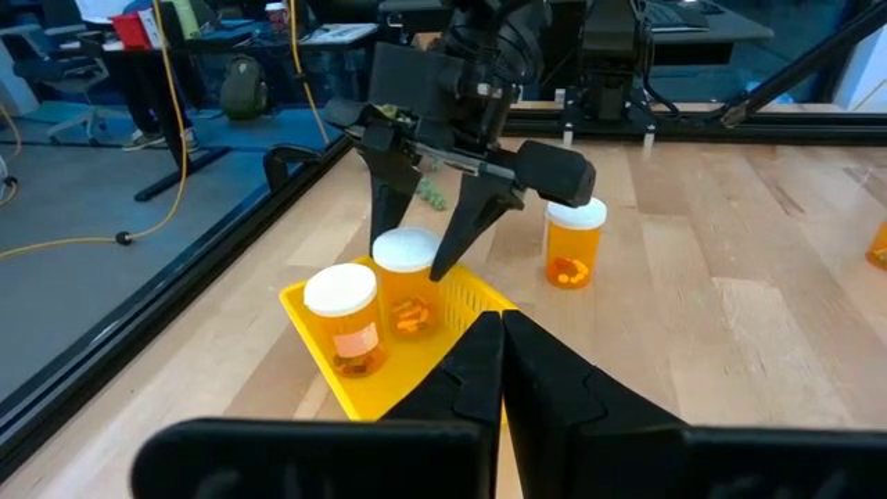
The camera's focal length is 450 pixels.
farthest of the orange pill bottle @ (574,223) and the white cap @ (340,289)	The orange pill bottle.
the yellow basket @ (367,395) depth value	29.1 cm.
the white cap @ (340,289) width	4.6 cm.
